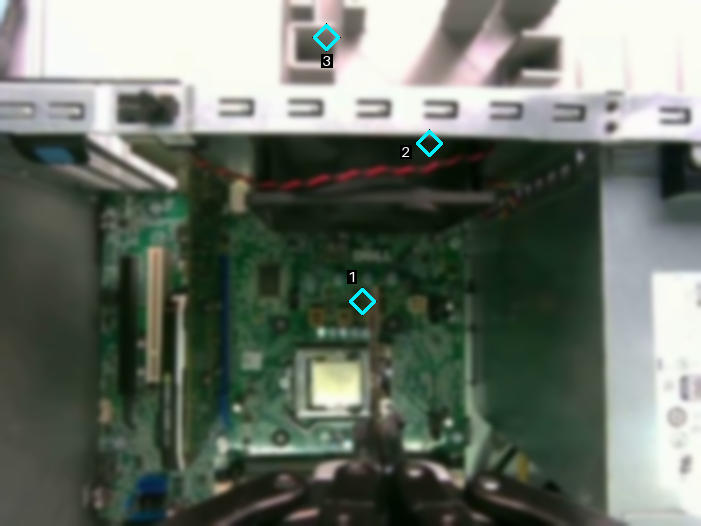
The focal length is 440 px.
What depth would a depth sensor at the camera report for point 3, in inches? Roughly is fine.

around 11 inches

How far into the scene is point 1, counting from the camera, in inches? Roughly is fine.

around 12 inches

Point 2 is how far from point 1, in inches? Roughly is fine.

around 6 inches

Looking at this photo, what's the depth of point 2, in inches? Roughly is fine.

around 6 inches

